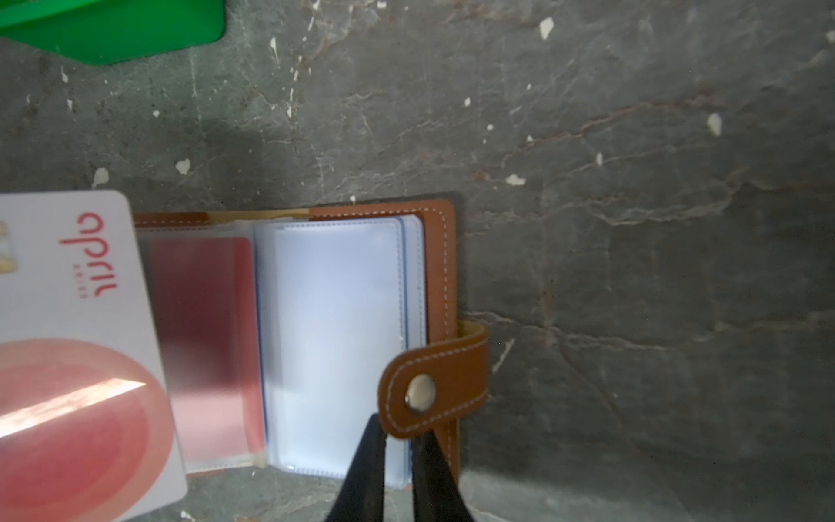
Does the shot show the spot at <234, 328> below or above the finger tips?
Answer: above
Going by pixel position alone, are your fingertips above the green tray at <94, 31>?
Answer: no
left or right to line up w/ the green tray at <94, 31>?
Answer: left
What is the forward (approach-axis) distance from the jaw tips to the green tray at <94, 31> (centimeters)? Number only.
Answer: 7.7
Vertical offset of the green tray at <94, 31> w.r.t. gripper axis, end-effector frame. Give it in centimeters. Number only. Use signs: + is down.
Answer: -11.1
